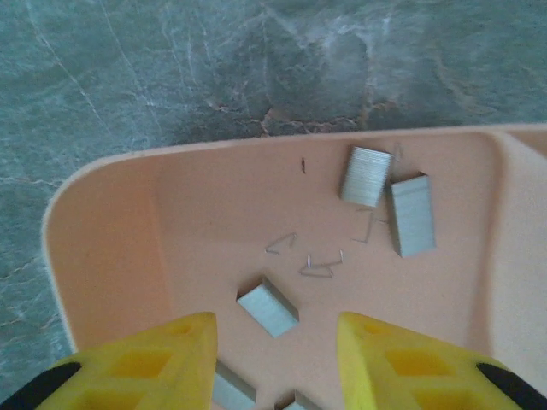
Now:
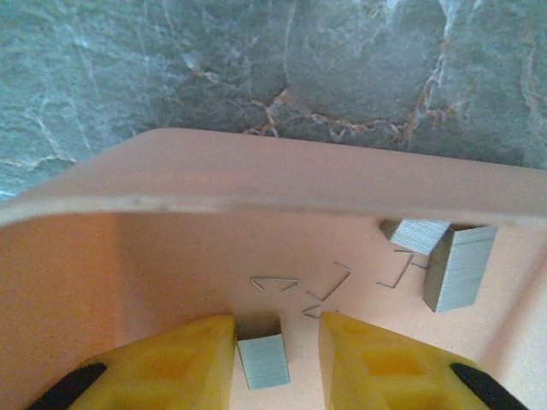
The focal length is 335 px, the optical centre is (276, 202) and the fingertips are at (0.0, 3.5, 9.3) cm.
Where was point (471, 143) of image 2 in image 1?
[415, 123]
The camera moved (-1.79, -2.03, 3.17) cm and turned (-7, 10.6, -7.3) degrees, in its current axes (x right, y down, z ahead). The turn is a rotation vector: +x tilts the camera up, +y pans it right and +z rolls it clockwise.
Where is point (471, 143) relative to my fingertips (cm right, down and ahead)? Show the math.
In image 1: (415, 123)
Lens distortion: small
Without the rotation = (415, 123) rotated by (7, -10.6, 7.3) degrees = (361, 99)
Disparity in x = 361 - 471 = -110 px
Pixels from centre = 361 - 276 = 85 px
Depth = (focal length * move right - pixels from centre * move ahead) / disparity = (335 * (-1.79) - 85 * 3.17) / (-110) = (-599.65 - 269.45) / (-110) = -869.1 / (-110) = 7.9 cm
Right of the camera = (x - centre x) * depth / focal length = (471 - 276) * 7.9 / 335 = 4.6 cm
Down from the camera = (y - centre y) * depth / focal length = (143 - 202) * 7.9 / 335 = -1.4 cm
Offset = (right, down, depth) - fingertips = (4.6, -1.4, 7.9) - (0.0, 3.5, 9.3) = (4.6, -4.9, -1.4) cm
Between the fingers? no
